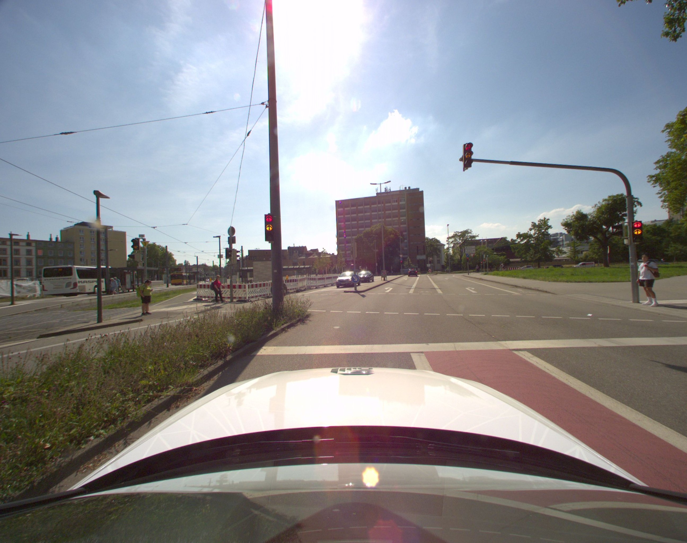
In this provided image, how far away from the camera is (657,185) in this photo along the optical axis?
1089 inches

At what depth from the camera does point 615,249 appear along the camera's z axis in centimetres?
7259

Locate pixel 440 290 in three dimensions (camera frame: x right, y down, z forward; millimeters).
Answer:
(6373, 1401, 17844)

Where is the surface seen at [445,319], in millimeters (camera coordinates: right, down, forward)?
(2959, 1473, 7828)

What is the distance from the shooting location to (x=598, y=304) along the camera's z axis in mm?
10080

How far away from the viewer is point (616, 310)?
8649 millimetres

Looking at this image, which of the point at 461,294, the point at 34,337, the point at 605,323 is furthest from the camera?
the point at 461,294

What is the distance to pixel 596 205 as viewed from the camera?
131 feet

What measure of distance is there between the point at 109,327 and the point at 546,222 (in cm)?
9578

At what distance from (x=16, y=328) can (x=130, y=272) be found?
82.5ft

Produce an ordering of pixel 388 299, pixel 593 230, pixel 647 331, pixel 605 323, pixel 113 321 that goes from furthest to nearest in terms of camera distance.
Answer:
pixel 593 230 > pixel 388 299 > pixel 113 321 > pixel 605 323 > pixel 647 331

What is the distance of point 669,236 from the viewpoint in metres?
76.1

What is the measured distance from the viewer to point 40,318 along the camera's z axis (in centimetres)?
1195

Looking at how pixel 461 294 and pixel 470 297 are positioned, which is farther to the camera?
pixel 461 294

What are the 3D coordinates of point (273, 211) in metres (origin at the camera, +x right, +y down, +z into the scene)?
(-2.33, -1.79, 8.05)

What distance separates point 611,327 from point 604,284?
1407 centimetres

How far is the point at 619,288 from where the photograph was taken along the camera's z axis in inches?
559

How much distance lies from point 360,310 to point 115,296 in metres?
25.1

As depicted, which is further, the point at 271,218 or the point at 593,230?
the point at 593,230

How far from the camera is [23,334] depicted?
27.1ft

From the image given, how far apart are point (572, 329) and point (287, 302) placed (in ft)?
24.8

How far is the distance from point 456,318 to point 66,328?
492 inches

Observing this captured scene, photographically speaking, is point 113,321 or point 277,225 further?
point 113,321
